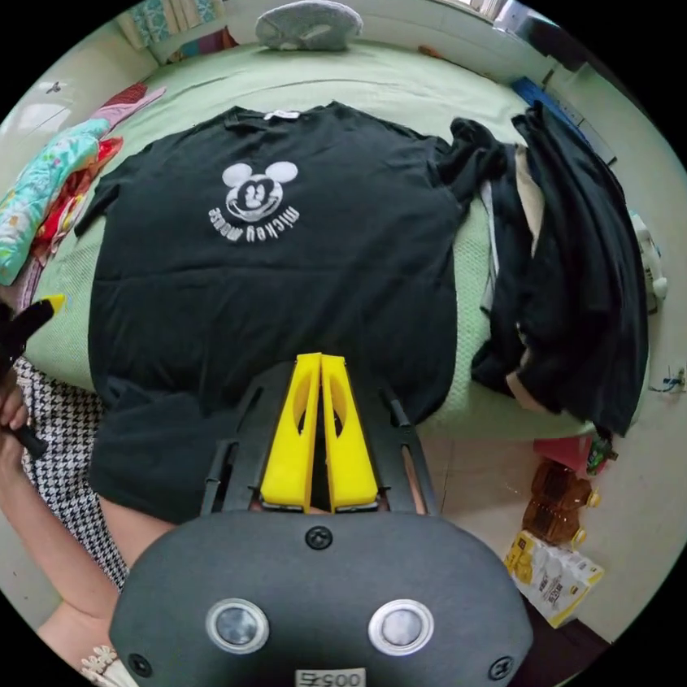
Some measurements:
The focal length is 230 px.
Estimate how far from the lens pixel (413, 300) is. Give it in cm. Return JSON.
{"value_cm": 28.5}

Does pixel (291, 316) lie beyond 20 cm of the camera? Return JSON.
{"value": true}

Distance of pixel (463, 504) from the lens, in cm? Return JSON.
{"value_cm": 77.0}

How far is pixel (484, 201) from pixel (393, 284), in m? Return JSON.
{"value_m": 0.255}

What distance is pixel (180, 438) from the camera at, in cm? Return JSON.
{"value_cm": 23.5}

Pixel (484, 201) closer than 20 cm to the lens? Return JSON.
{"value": false}

